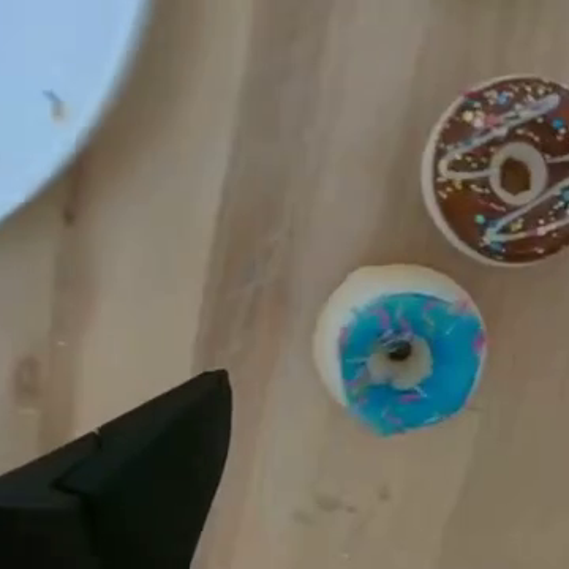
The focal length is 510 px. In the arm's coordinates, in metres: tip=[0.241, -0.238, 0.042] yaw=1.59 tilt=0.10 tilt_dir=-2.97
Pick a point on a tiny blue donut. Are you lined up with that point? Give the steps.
Tiny blue donut: pixel (399, 348)
Where the gripper would land: (398, 334)
Gap right in the image ~ 0.001 m
Gap up in the image ~ -0.005 m
Image right, in the arm's axes = (cos(yaw), sin(yaw)) = (cos(1.59), sin(1.59)) = (-0.019, 1.000)
Image up, in the arm's axes = (-sin(yaw), cos(yaw)) = (-1.000, -0.019)
Move = gap right * image right + gap up * image up = 0.001 * (-0.019, 1.000) + (-0.005) * (-1.000, -0.019) = (0.005, 0.001) m
Goal = tip + move = (0.241, -0.238) + (0.005, 0.001) = (0.246, -0.237) m
Distance to move = sqrt(0.005**2 + 0.001**2) = 0.005 m
Lined up (within 0.02 m)? 0.005 < 0.02, so yes
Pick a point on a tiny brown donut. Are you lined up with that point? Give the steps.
Tiny brown donut: pixel (517, 168)
Where the gripper would land: (398, 334)
Gap right in the image ~ 0.031 m
Gap up in the image ~ 0.043 m
Image right, in the arm's axes = (cos(yaw), sin(yaw)) = (cos(1.59), sin(1.59)) = (-0.019, 1.000)
Image up, in the arm's axes = (-sin(yaw), cos(yaw)) = (-1.000, -0.019)
Move = gap right * image right + gap up * image up = 0.031 * (-0.019, 1.000) + 0.043 * (-1.000, -0.019) = (-0.044, 0.030) m
Goal = tip + move = (0.241, -0.238) + (-0.044, 0.030) = (0.197, -0.208) m
Distance to move = sqrt((-0.044)**2 + 0.030**2) = 0.053 m
Lined up (within 0.02 m)? 0.053 >= 0.02, so no
